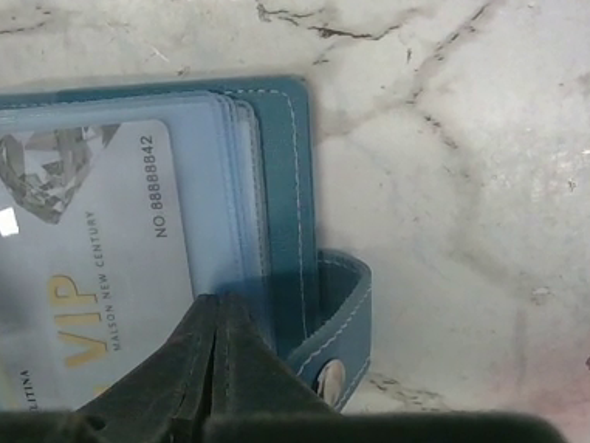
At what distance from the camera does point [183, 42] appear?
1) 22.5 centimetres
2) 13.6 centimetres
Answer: 2) 13.6 centimetres
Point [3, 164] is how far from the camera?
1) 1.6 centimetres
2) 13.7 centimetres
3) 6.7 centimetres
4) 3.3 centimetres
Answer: 2) 13.7 centimetres
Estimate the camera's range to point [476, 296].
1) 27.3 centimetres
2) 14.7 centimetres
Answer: 2) 14.7 centimetres
